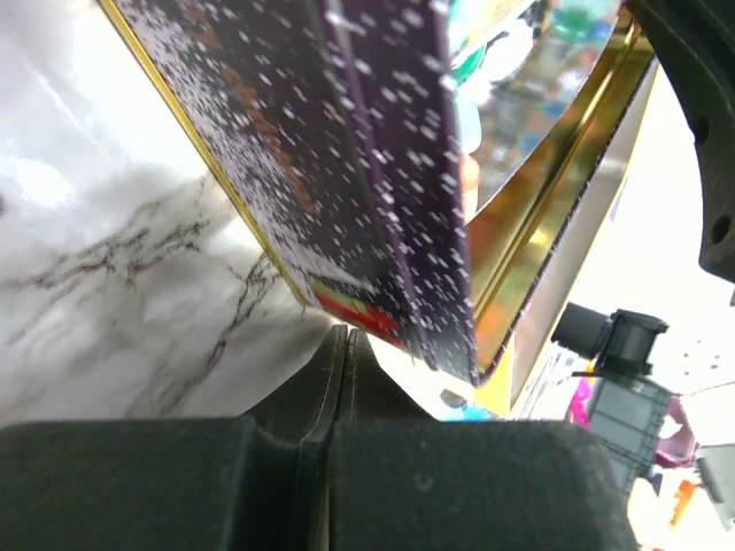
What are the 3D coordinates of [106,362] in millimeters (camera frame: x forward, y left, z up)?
(86, 51, -16)

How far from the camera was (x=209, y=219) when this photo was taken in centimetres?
9.4

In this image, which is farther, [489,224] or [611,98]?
[611,98]

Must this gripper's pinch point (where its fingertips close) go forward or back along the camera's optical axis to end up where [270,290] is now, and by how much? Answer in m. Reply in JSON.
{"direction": "back", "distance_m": 0.031}

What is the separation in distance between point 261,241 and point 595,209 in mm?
249

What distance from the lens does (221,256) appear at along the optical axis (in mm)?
100

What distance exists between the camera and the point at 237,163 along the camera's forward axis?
83mm

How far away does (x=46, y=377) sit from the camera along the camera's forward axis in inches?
3.03

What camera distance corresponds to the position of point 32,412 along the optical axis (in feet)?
0.253

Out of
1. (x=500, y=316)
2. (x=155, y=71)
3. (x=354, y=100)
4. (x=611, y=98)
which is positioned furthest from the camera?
(x=611, y=98)

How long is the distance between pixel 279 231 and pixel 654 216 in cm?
80.4

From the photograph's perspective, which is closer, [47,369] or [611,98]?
[47,369]

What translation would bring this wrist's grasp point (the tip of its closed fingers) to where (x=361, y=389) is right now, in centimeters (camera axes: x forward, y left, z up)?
(-5.8, -0.4, -0.3)

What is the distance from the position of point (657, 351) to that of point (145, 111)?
0.553 meters

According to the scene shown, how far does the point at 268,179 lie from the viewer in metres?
0.080

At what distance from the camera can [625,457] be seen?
2399mm

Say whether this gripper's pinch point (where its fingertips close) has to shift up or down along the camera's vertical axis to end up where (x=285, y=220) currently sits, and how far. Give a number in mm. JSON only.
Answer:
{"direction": "up", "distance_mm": 31}

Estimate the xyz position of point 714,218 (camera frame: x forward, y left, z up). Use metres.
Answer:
(0.121, -0.094, 0.017)

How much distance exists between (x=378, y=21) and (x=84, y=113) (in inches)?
2.03

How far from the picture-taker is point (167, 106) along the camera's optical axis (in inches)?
3.07

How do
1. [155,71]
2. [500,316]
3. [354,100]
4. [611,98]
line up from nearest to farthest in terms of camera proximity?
[354,100]
[155,71]
[500,316]
[611,98]

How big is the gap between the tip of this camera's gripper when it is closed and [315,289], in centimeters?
3.8

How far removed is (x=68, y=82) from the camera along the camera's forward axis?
65 mm

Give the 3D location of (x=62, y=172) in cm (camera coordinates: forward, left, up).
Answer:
(6.8, 4.7, 1.7)

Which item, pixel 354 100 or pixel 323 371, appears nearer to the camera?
pixel 354 100

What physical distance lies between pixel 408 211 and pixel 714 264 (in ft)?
0.333

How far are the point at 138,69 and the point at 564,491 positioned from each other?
82 millimetres
